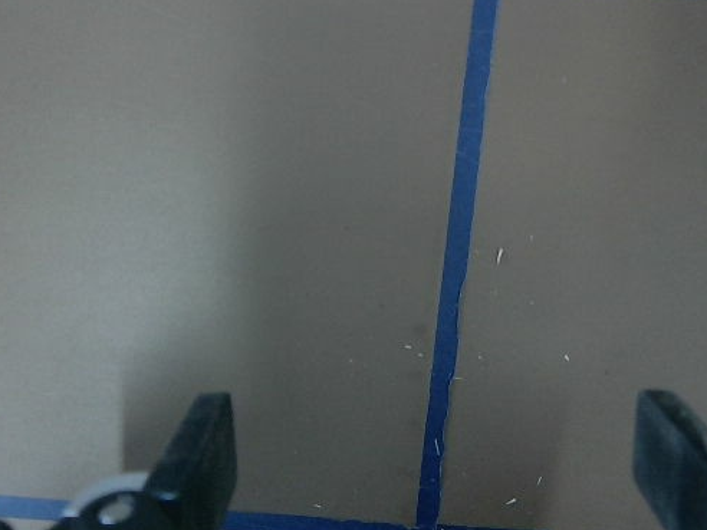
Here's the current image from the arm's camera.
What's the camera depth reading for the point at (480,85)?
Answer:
Approx. 26 centimetres
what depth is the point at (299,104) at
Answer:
Approx. 26 centimetres
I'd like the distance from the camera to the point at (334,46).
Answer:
Approx. 26 centimetres
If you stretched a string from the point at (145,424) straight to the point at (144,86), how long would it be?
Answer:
Approx. 14 centimetres
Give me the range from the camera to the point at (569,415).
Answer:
Approx. 28 centimetres
